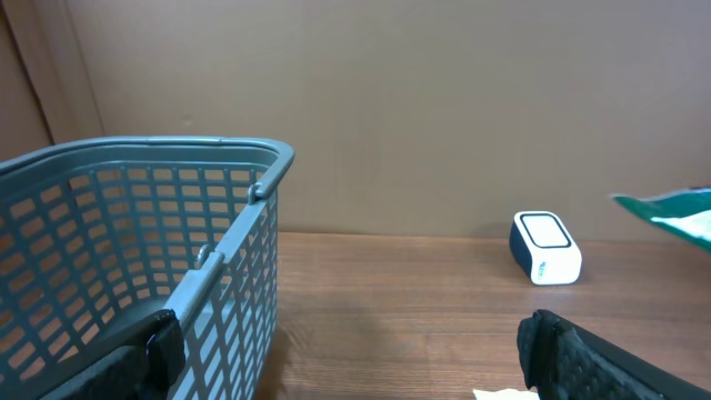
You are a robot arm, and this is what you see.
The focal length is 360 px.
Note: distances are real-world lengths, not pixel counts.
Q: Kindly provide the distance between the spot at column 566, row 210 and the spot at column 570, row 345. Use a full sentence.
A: As the crow flies, the spot at column 566, row 210 to the spot at column 570, row 345 is 75.9cm.
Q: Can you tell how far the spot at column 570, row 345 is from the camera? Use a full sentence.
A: From the lens, the spot at column 570, row 345 is about 7.8cm away.
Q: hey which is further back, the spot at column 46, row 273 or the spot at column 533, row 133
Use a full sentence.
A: Comparing the spot at column 533, row 133 and the spot at column 46, row 273, the more distant object is the spot at column 533, row 133.
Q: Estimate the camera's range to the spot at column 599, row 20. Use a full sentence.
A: Along the camera's viewing axis, the spot at column 599, row 20 is 58.5cm out.
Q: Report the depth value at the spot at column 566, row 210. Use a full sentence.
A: In camera coordinates, the spot at column 566, row 210 has a depth of 73.5cm.
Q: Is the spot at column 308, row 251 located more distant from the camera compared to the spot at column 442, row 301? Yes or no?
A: Yes
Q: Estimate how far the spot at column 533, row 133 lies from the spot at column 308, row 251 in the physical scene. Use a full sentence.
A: From the spot at column 308, row 251 to the spot at column 533, row 133 it is 48.9cm.
